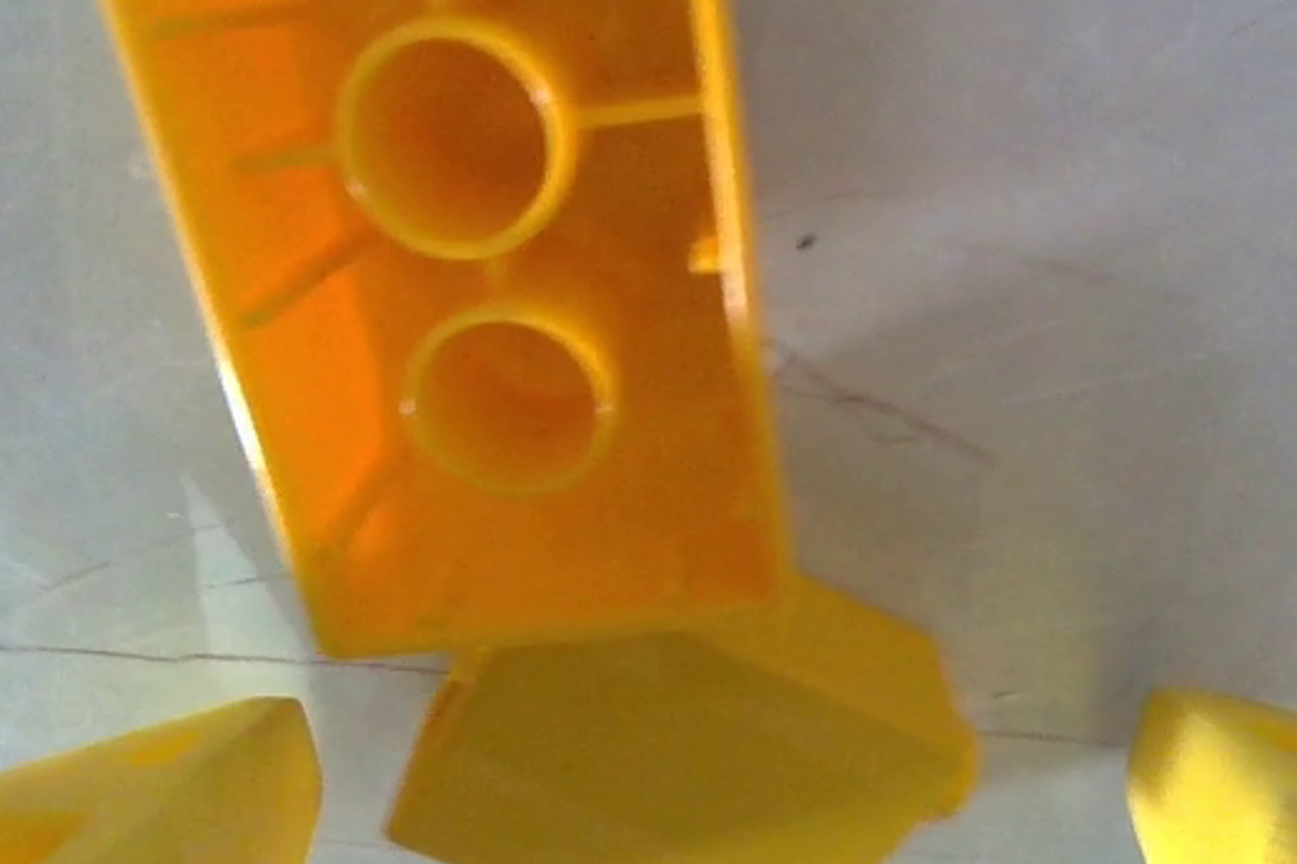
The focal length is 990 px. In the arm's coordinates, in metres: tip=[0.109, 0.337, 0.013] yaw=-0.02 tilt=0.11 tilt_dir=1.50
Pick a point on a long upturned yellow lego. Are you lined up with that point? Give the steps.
Long upturned yellow lego: at (464, 196)
Spot straight below the gripper: (720, 745)
Offset right in the picture: about -0.015 m
Offset up in the picture: about 0.055 m
Picture right, in the arm's axes = (cos(yaw), sin(yaw)) = (cos(-0.02), sin(-0.02)) = (1.000, -0.020)
Picture up, in the arm's axes = (-sin(yaw), cos(yaw)) = (0.020, 1.000)
Move = offset right * picture right + offset up * picture up = -0.015 * (1.000, -0.020) + 0.055 * (0.020, 1.000) = (-0.014, 0.055) m
Target = tip + move = (0.109, 0.337) + (-0.014, 0.055) = (0.095, 0.392) m
Distance to move = sqrt((-0.014)^2 + 0.055^2) = 0.057 m
Lined up (within 0.02 m)? 0.057 >= 0.02, so no
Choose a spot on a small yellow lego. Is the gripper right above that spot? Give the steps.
Small yellow lego: at (692, 772)
Spot straight below the gripper: (720, 745)
Offset right in the picture: about -0.002 m
Offset up in the picture: about 0.008 m, after correcting for the viewing angle (in raw pixels, the point is below the landing spot)
Picture right, in the arm's axes = (cos(yaw), sin(yaw)) = (cos(-0.02), sin(-0.02)) = (1.000, -0.020)
Picture up, in the arm's axes = (-sin(yaw), cos(yaw)) = (0.020, 1.000)
Move = offset right * picture right + offset up * picture up = -0.002 * (1.000, -0.020) + 0.008 * (0.020, 1.000) = (-0.002, 0.008) m
Target = tip + move = (0.109, 0.337) + (-0.002, 0.008) = (0.107, 0.345) m
Distance to move = sqrt((-0.002)^2 + 0.008^2) = 0.008 m
Lined up (within 0.02 m)? 0.008 < 0.02, so yes
